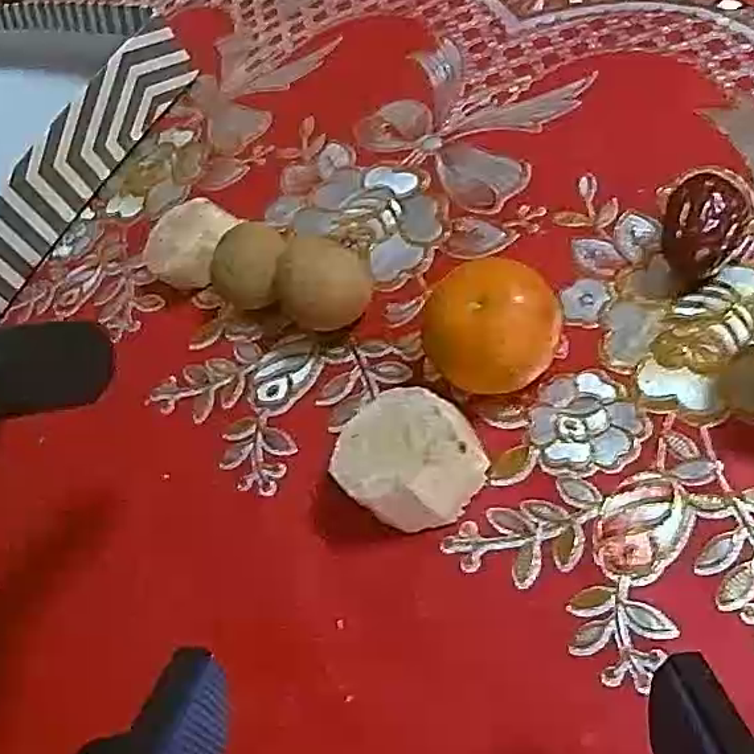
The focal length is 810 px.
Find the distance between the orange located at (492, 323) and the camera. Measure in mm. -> roughly 179 mm
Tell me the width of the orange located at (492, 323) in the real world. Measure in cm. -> roughly 3.3 cm
